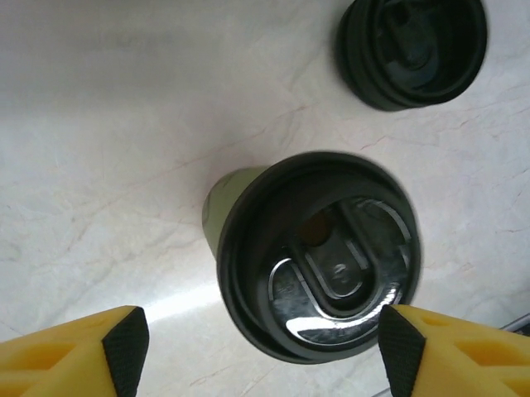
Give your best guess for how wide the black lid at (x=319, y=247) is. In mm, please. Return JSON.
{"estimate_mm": 82}
